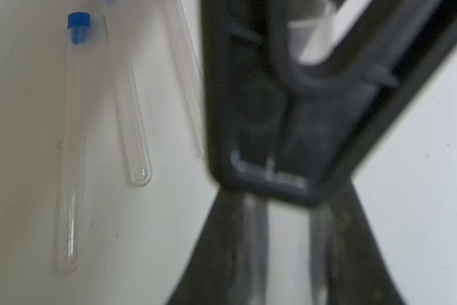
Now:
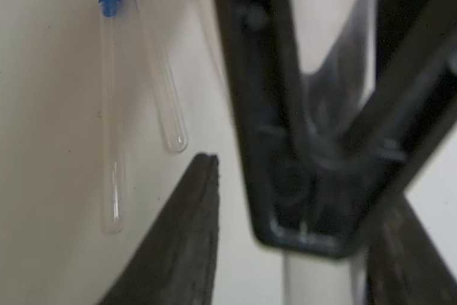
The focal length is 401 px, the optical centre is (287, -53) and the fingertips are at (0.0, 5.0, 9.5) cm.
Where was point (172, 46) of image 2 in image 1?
[140, 73]
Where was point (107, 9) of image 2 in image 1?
[75, 36]
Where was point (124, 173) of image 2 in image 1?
[81, 207]
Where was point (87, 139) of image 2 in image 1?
[44, 170]
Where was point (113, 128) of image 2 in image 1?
[73, 159]
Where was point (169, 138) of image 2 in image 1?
[132, 171]
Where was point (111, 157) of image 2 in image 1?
[69, 190]
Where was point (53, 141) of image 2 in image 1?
[6, 173]
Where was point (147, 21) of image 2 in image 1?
[115, 48]
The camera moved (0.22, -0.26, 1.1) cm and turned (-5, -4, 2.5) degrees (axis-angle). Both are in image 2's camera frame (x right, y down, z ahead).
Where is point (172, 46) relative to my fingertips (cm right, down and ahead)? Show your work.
Same point in image 1: (140, 73)
Lens distortion: small
Without the rotation = (140, 73) rotated by (5, 4, -2.5) degrees = (179, 39)
Parallax in x = 179 - 172 = 7 px, too small to triangulate
Estimated depth ≈ 30.6 cm
Right of the camera ≈ -8.8 cm
Down from the camera ≈ 7.1 cm
Offset = (right, down, depth) - fingertips = (-8.8, 7.1, 30.6) - (0.0, 5.0, 9.5) = (-8.8, 2.1, 21.1) cm
Is that point where the fingertips would close? no
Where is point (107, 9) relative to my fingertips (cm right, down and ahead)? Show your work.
Same point in image 1: (75, 36)
Lens distortion: small
Without the rotation = (75, 36) rotated by (5, 4, -2.5) degrees = (116, 6)
Parallax in x = 116 - 107 = 9 px, too small to triangulate
Estimated depth ≈ 32.1 cm
Right of the camera ≈ -14.5 cm
Down from the camera ≈ 4.7 cm
Offset = (right, down, depth) - fingertips = (-14.5, 4.7, 32.1) - (0.0, 5.0, 9.5) = (-14.5, -0.3, 22.6) cm
Is that point where the fingertips would close? no
